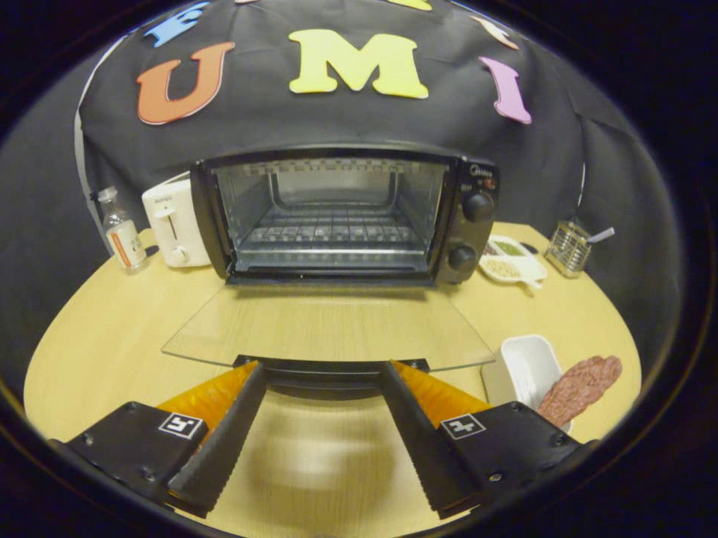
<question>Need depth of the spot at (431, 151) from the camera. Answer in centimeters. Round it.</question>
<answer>Estimated at 21 centimeters.</answer>
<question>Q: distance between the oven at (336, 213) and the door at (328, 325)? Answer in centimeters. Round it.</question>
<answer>Roughly 25 centimeters.</answer>
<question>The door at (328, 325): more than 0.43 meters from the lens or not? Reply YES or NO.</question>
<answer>NO</answer>
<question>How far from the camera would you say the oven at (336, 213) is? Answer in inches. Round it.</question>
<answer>The oven at (336, 213) sits about 17 inches away.</answer>
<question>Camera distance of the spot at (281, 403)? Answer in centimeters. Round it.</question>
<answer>Approximately 17 centimeters.</answer>
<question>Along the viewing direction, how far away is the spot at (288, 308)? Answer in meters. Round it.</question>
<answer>Close to 0.28 meters.</answer>
